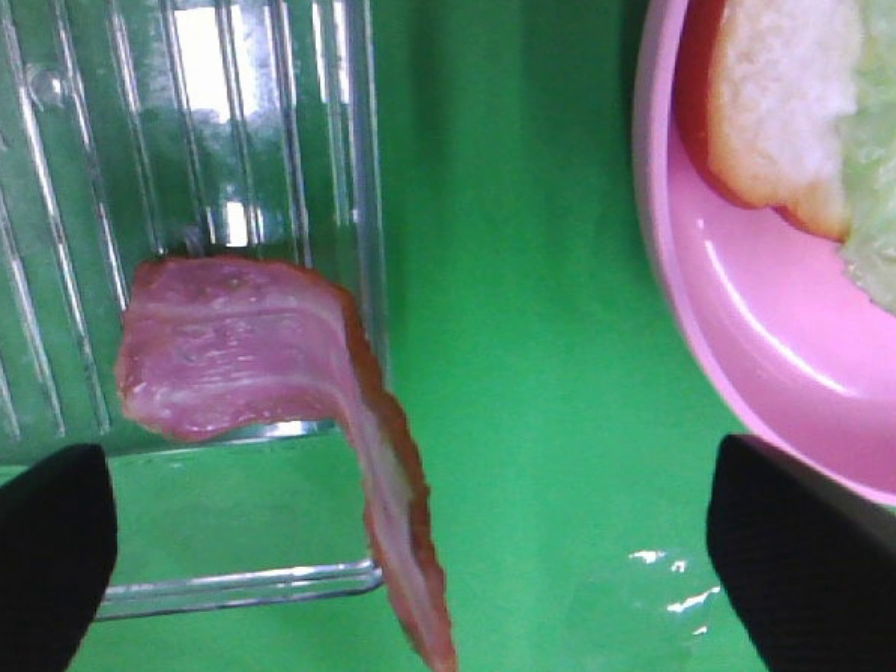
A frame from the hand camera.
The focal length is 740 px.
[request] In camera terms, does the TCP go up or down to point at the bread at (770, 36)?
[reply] Up.
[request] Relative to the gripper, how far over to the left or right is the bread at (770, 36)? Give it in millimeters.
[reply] Right by 71mm.
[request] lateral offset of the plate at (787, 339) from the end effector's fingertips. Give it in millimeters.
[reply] Right by 97mm.
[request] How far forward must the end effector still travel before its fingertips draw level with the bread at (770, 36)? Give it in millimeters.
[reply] 53mm.
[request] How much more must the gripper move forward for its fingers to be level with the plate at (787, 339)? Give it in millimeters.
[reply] 72mm.
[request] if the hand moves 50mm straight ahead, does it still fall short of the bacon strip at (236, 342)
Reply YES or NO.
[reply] YES.
